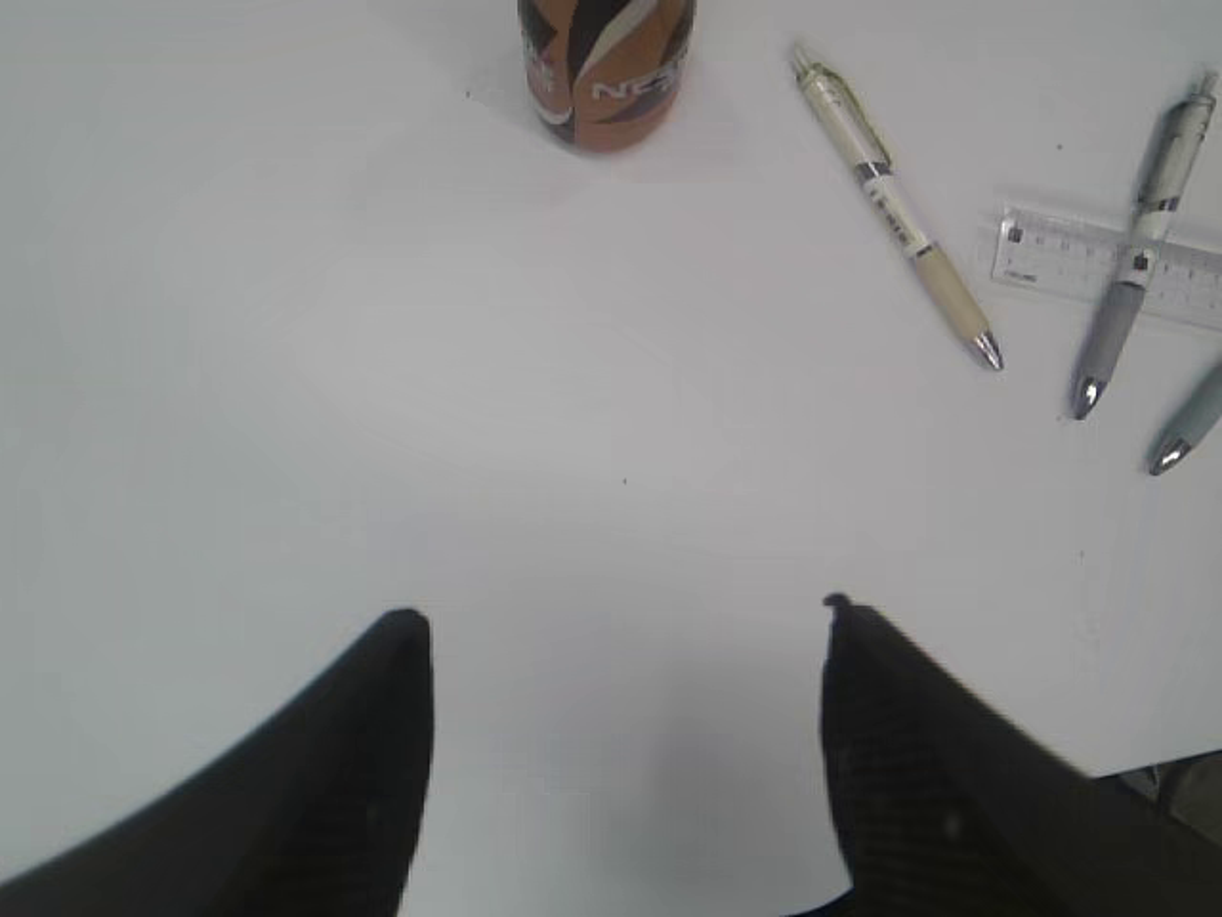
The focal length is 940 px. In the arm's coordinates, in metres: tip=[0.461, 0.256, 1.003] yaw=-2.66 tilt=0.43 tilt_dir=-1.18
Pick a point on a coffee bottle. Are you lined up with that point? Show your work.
Coffee bottle: at (608, 67)
Going straight down, the gripper lands at: (594, 550)
Gap right in the image ≈ 0.001 m
Gap up in the image ≈ 0.154 m
Image right, in the arm's axes = (cos(yaw), sin(yaw)) = (cos(-2.66), sin(-2.66)) = (-0.886, -0.463)
Image up, in the arm's axes = (-sin(yaw), cos(yaw)) = (0.463, -0.886)
Move = gap right × image right + gap up × image up = 0.001 × (-0.886, -0.463) + 0.154 × (0.463, -0.886) = (0.070, -0.137) m
New position = tip + move = (0.461, 0.256) + (0.070, -0.137) = (0.531, 0.119) m
Distance to move = √(0.070² + (-0.137)²) = 0.154 m
Lined up (within 0.02 m)? 0.154 ≥ 0.02, so no
